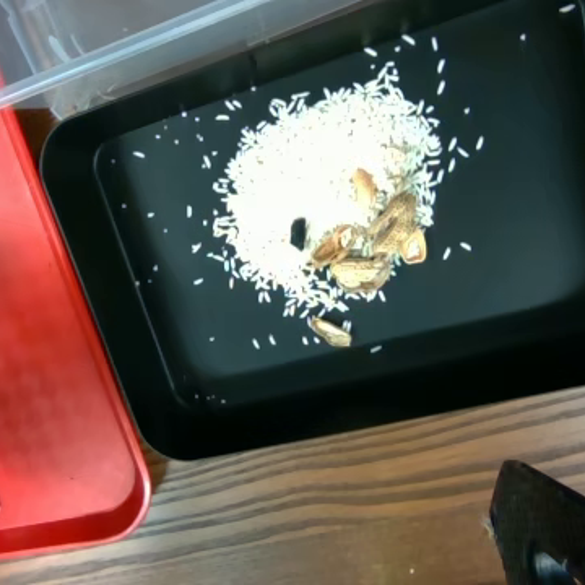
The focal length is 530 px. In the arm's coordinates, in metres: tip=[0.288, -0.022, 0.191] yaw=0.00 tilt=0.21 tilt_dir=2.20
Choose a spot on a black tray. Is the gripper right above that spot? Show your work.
Black tray: at (556, 309)
Spot straight below the gripper: (286, 263)
Offset right in the picture ≈ 0.139 m
Offset up in the picture ≈ -0.020 m
Picture right, in the arm's axes = (cos(yaw), sin(yaw)) = (cos(0.00), sin(0.00)) = (1.000, 0.000)
Picture up, in the arm's axes = (-sin(yaw), cos(yaw)) = (0.000, 1.000)
Move = offset right · picture right + offset up · picture up = 0.139 · (1.000, 0.000) + (-0.020) · (0.000, 1.000) = (0.139, -0.020) m
Goal = tip + move = (0.288, -0.022) + (0.139, -0.020) = (0.427, -0.042) m
Distance to move = √(0.139² + (-0.020)²) = 0.140 m
Lined up (within 0.02 m)? 0.140 ≥ 0.02, so no
